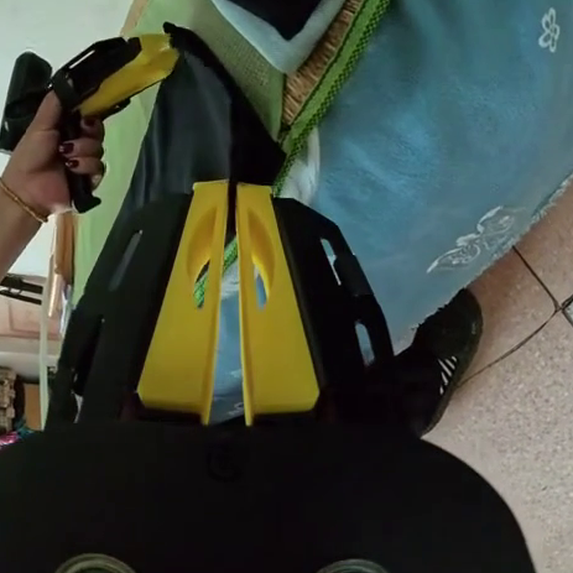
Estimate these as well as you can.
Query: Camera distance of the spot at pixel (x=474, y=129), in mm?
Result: ~225 millimeters
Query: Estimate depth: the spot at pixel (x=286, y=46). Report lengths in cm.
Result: ~20.5 centimeters
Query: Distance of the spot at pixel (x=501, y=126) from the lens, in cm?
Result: ~22.5 centimeters
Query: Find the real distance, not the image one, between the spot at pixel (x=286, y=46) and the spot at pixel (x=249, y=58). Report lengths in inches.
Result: ~3.8 inches
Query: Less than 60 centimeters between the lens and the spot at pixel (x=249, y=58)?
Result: yes
